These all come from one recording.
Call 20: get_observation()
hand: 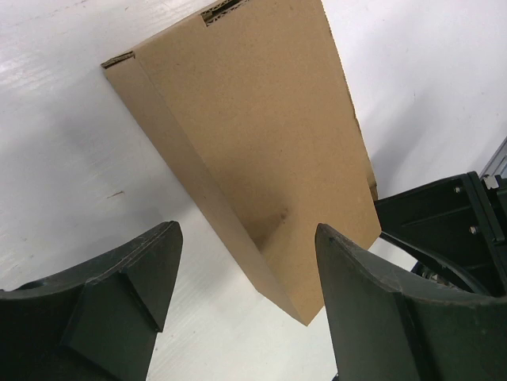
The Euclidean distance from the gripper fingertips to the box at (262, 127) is 4.7 cm.
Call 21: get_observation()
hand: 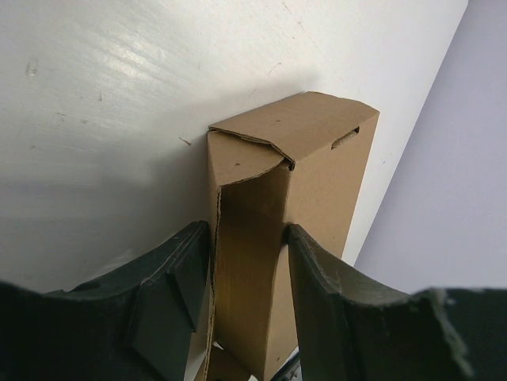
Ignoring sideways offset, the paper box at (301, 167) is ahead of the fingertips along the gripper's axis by 0.9 cm.
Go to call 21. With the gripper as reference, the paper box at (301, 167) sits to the right.
